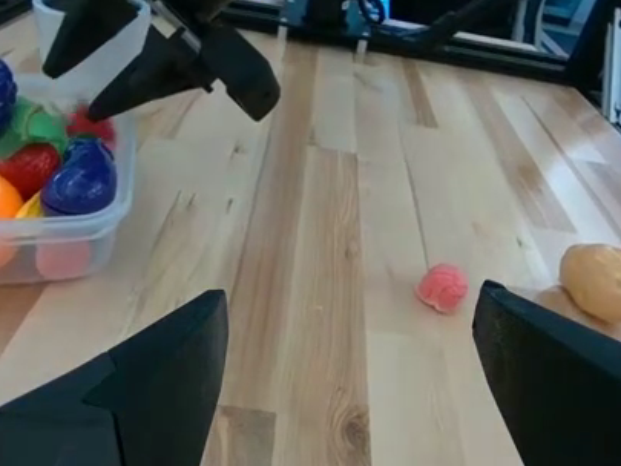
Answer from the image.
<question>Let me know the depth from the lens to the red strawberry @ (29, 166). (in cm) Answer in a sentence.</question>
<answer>It's roughly 26.9 centimeters from the lens.</answer>
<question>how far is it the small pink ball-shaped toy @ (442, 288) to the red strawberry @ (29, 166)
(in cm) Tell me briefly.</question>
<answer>~24.3 centimeters</answer>
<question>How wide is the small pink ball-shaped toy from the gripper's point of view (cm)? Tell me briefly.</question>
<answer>Maybe 2.5 centimeters.</answer>
